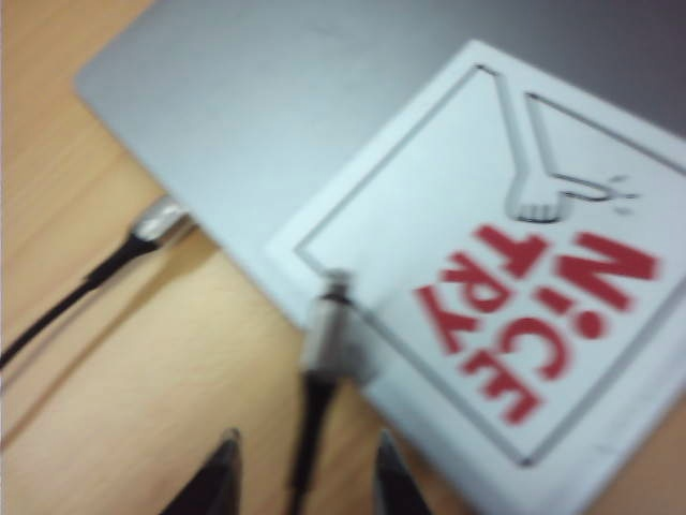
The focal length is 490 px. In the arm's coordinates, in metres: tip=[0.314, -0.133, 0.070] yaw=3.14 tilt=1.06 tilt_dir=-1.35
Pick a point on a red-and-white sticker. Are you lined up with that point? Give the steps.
Red-and-white sticker: pixel (504, 302)
Where the gripper would land if it went straight down: (366, 474)
Error right in the image ~ 0.041 m
Error up in the image ~ 0.033 m
Image right, in the arm's axes = (cos(yaw), sin(yaw)) = (cos(3.14), sin(3.14)) = (-1.000, 0.002)
Image up, in the arm's axes = (-sin(yaw), cos(yaw)) = (-0.002, -1.000)
Move = error right * image right + error up * image up = 0.041 * (-1.000, 0.002) + 0.033 * (-0.002, -1.000) = (-0.041, -0.033) m
Goal = tip + move = (0.314, -0.133) + (-0.041, -0.033) = (0.273, -0.166) m
Distance to move = sqrt((-0.041)**2 + (-0.033)**2) = 0.053 m
Lined up (within 0.02 m)? 0.053 >= 0.02, so no
